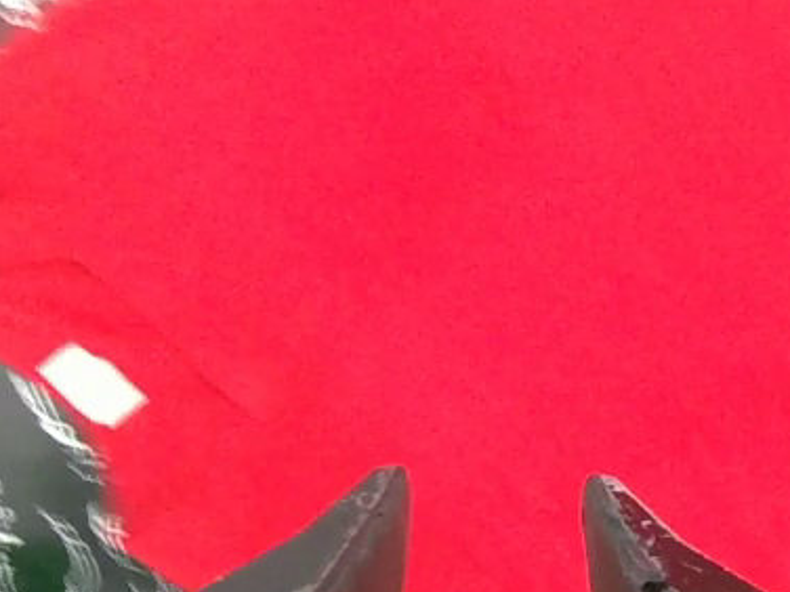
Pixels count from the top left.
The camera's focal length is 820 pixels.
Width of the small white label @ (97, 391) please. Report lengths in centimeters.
2.7
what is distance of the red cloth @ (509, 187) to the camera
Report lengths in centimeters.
37.5
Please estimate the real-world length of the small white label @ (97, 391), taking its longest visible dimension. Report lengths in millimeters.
45
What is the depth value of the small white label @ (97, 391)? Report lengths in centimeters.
36.5
